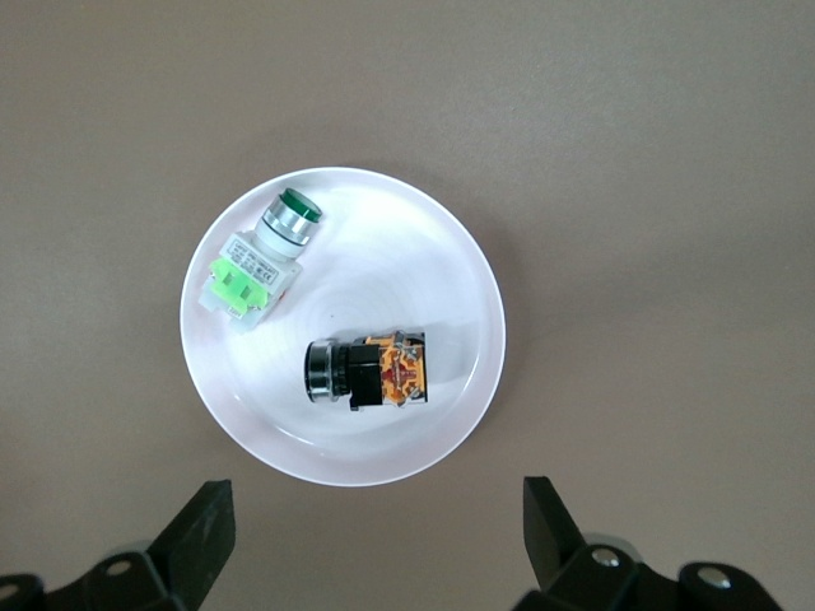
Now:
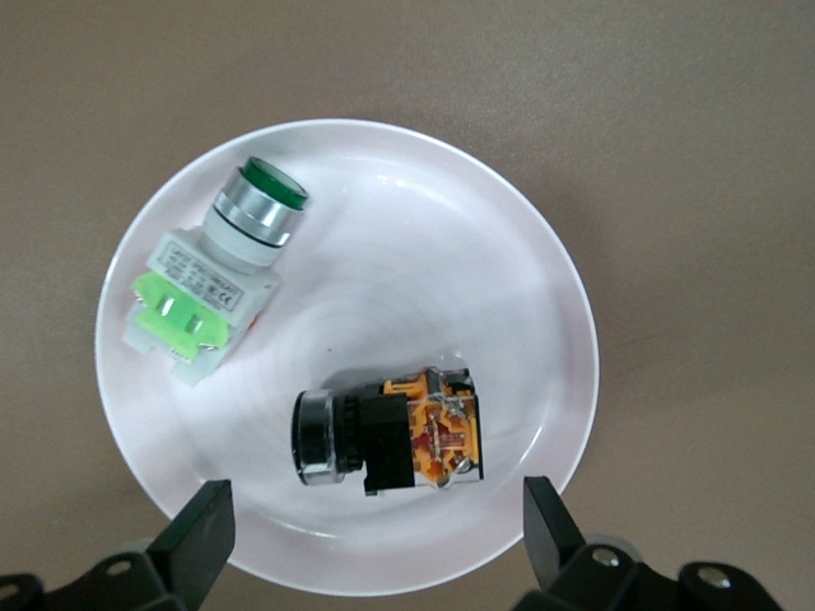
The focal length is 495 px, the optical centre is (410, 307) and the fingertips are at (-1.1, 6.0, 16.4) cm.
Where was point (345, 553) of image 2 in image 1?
[337, 455]
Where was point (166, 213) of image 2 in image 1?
[232, 221]
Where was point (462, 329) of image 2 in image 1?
[421, 305]
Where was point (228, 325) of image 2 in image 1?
[268, 293]
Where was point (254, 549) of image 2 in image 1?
[276, 451]
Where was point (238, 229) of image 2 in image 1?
[277, 233]
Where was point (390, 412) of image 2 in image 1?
[368, 354]
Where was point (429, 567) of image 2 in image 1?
[393, 465]
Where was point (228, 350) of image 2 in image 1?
[266, 311]
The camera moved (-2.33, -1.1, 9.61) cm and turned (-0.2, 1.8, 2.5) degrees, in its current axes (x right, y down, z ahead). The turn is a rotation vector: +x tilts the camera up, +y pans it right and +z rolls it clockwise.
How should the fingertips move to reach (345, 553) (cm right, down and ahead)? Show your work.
In image 1: (337, 455)
Lens distortion: small
With the camera's turn undone = (337, 455) rotated by (0.2, -1.8, -2.5) degrees = (328, 457)
Shift in y = 457 - 553 = -96 px
Pixels from centre = 457 - 307 = 150 px
Depth = (focal length · move down - pixels from centre · move ahead) / shift = (495 · (-1.1) - 150 · 9.61) / (-96) = (-544.5 - 1441.5) / (-96) = -1986 / (-96) = 20.7 cm
Right of the camera = (x - centre x) · depth / focal length = (345 - 410) · 20.7 / 495 = -2.7 cm
Down from the camera = (y - centre y) · depth / focal length = (553 - 307) · 20.7 / 495 = 10.3 cm
From the fingertips = (right, down, depth) - fingertips = (-2.7, 10.3, 20.7) - (-1.1, 6.0, 16.4) = (-1.6, 4.3, 4.3) cm
Would closing now pinch that exact spot? no
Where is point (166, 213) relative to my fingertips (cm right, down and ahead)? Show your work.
In image 1: (232, 221)
Lens distortion: small
With the camera's turn undone = (232, 221) rotated by (0.2, -1.8, -2.5) degrees = (210, 226)
Shift in x = 210 - 166 = 44 px
Pixels from centre = 210 - 410 = -200 px
Depth = (focal length · move right - pixels from centre · move ahead) / shift = (495 · (-2.33) - (-200) · 9.61) / 44 = (-1153.35 - (-1922)) / 44 = 768.65 / 44 = 17.5 cm
Right of the camera = (x - centre x) · depth / focal length = (166 - 410) · 17.5 / 495 = -8.6 cm
Down from the camera = (y - centre y) · depth / focal length = (213 - 307) · 17.5 / 495 = -3.3 cm
From the fingertips = (right, down, depth) - fingertips = (-8.6, -3.3, 17.5) - (-1.1, 6.0, 16.4) = (-7.5, -9.3, 1.1) cm
Would closing now pinch that exact spot? no
